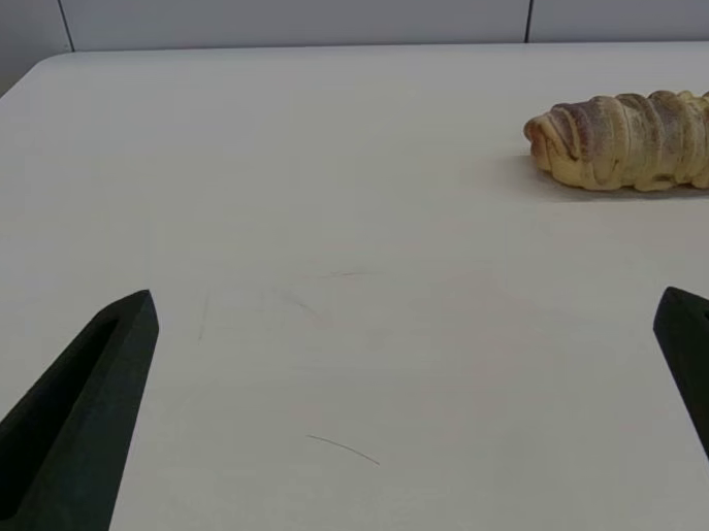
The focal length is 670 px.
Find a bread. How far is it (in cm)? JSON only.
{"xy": [669, 139], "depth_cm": 36.6}
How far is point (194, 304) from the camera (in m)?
0.32
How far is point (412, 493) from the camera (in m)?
0.23
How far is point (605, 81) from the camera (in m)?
0.52
